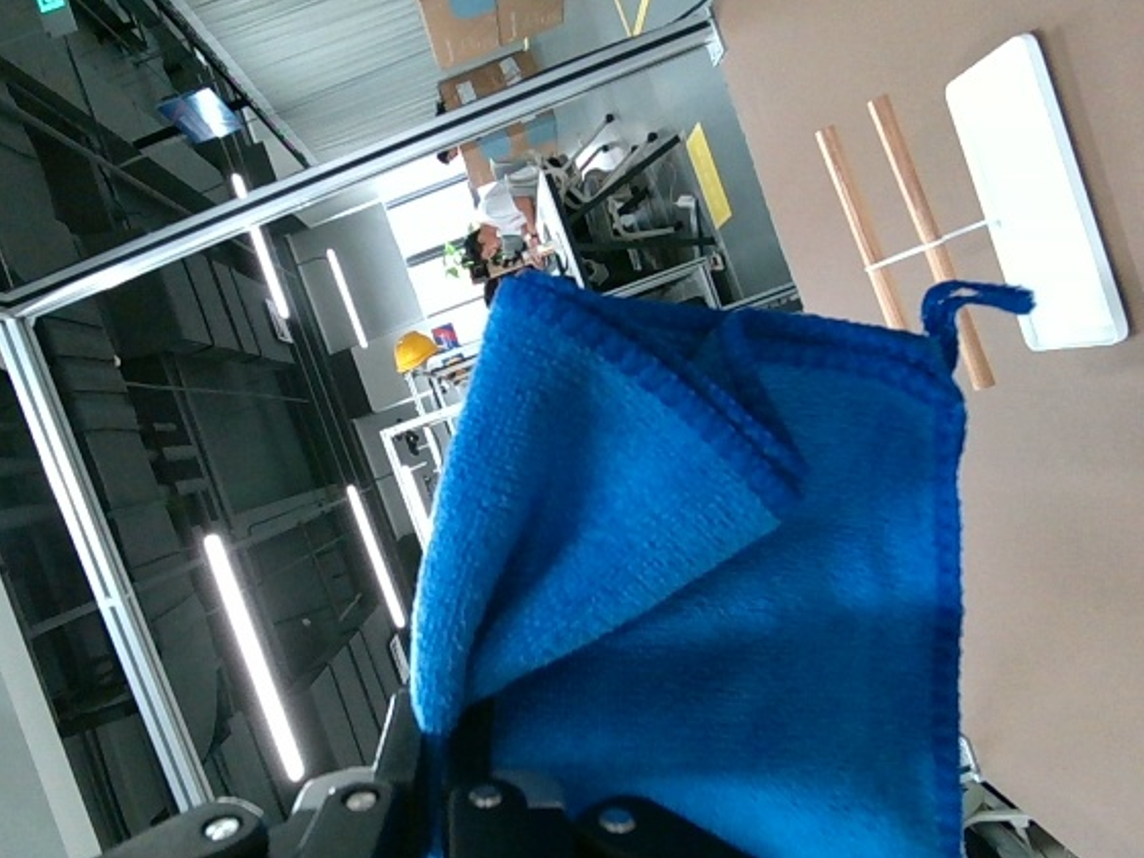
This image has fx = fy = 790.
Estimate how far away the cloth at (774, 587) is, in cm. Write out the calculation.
Actual span ≈ 10.5 cm
Opposite edges: (431, 545), (960, 611)
Apparent span = √((960 − 431)² + (611 − 545)²) = 533 px
Distance = focal length × actual span / apparent span = 790 × 10.5 / 533 = 15.6 cm
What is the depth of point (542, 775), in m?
0.13
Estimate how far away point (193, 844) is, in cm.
10.5
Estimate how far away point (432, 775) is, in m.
0.14
